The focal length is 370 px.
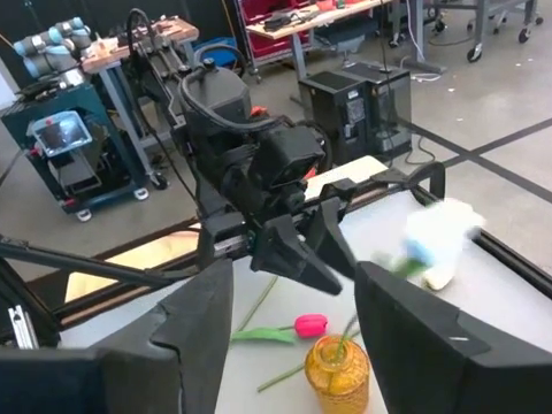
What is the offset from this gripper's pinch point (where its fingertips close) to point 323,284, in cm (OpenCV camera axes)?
(3.2, 4.4, 19.3)

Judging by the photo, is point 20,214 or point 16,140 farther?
point 20,214

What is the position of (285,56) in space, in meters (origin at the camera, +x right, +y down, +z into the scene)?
(0.110, -1.760, 4.373)

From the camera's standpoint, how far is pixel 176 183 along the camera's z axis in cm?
274.3

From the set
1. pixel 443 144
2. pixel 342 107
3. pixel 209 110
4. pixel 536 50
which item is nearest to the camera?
pixel 209 110

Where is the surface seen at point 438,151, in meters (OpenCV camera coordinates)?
(1.026, -0.352, 2.387)

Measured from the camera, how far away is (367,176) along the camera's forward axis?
0.815 meters

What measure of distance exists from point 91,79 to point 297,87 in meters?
1.938

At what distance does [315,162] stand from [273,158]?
4.0 centimetres

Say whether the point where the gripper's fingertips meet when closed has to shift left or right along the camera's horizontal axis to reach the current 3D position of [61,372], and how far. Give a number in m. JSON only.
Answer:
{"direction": "left", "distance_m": 0.027}

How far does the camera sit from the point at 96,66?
2.268 m

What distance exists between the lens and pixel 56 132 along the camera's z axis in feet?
7.512

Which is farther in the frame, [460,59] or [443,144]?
[460,59]

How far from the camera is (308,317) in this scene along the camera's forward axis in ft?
1.743

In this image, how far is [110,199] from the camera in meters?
2.734

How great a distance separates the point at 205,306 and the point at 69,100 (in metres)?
2.610

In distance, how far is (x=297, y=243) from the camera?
0.310 meters

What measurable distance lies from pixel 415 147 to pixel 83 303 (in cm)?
227.4

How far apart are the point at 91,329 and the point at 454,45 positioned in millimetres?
4259

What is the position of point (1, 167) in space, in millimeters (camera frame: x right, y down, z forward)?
(-2805, -406, 3666)

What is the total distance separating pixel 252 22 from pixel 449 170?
2.423 m

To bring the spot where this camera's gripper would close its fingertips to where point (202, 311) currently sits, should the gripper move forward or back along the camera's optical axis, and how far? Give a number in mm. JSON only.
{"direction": "back", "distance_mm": 39}

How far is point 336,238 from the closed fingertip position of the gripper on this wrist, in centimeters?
22.9

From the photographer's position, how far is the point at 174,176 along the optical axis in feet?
9.305

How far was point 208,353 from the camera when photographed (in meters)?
0.074

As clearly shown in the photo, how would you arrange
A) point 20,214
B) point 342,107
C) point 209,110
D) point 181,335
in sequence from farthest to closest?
point 20,214 → point 342,107 → point 209,110 → point 181,335

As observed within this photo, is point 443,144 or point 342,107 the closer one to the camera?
point 342,107
